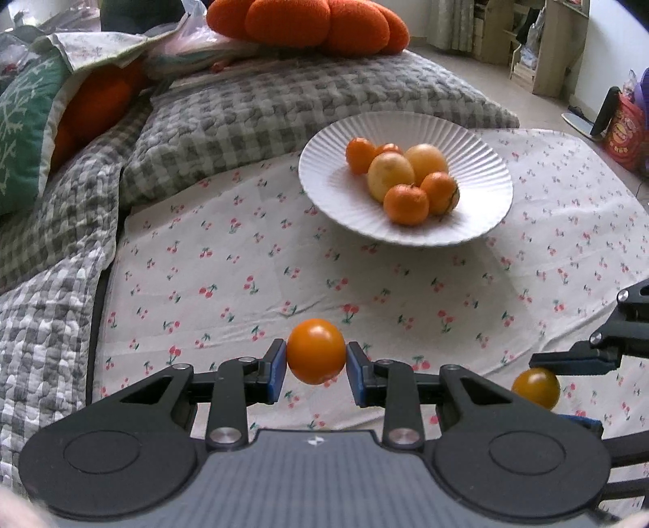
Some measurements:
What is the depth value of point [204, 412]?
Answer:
Seen from the camera, point [204, 412] lies at a depth of 203 mm.
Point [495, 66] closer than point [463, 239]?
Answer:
No.
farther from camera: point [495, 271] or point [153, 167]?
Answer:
Out of point [495, 271] and point [153, 167], the one further from the camera is point [153, 167].
